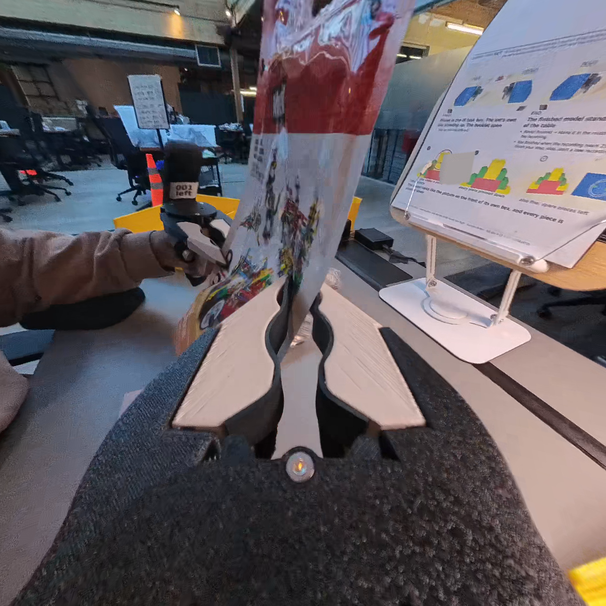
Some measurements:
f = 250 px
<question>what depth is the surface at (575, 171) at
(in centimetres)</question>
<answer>Approximately 27.9 centimetres</answer>
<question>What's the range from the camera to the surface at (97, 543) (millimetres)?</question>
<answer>Approximately 42 millimetres</answer>
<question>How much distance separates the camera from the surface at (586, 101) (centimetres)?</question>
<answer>Approximately 27.8 centimetres</answer>
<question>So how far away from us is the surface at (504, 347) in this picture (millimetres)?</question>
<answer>Approximately 404 millimetres</answer>
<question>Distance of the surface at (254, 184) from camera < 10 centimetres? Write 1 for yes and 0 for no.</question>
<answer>0</answer>
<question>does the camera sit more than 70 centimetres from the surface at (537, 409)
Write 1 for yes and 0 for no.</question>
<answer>0</answer>
